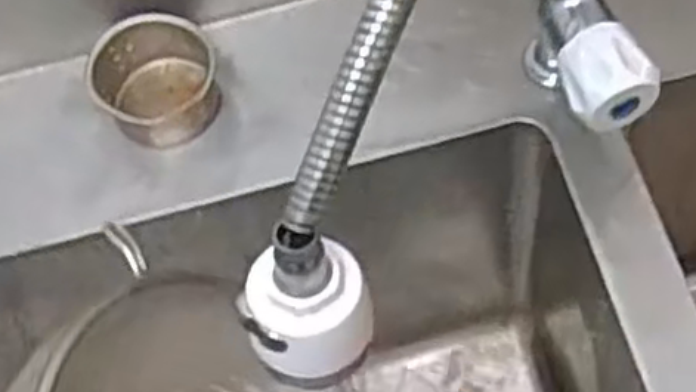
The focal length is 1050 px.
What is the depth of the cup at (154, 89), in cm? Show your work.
Endpoints: (157, 12), (158, 149)
True span ≈ 8.1 cm
Span in pixels = √((158 − 157)² + (149 − 12)²) = 137 px
Depth = focal length × true span ÷ span in pixels = 1050 × 8.1 ÷ 137 = 62.1 cm
